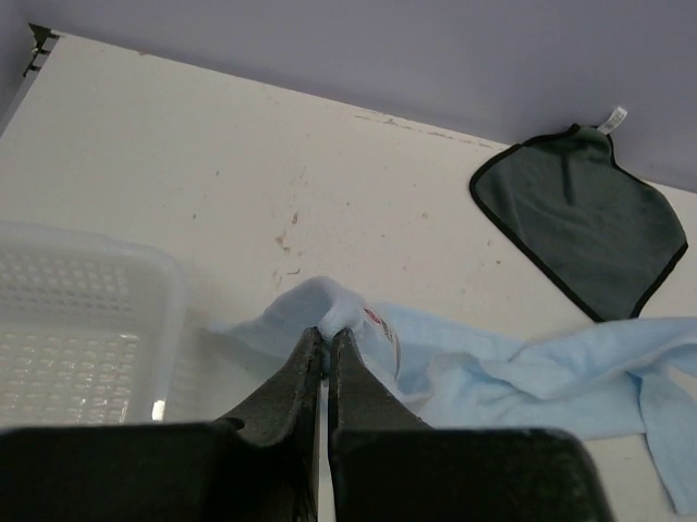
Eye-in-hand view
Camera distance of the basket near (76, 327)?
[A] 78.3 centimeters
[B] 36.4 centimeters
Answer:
[B] 36.4 centimeters
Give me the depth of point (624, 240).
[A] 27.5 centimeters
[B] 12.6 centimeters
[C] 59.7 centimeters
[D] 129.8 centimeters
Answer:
[C] 59.7 centimeters
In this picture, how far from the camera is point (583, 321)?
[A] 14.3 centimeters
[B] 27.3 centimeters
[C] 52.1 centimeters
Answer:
[C] 52.1 centimeters
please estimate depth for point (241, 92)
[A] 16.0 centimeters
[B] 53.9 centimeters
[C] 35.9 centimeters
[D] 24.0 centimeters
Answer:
[B] 53.9 centimeters
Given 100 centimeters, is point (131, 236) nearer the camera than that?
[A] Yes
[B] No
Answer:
[A] Yes
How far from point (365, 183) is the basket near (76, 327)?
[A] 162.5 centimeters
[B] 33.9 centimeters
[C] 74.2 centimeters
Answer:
[B] 33.9 centimeters
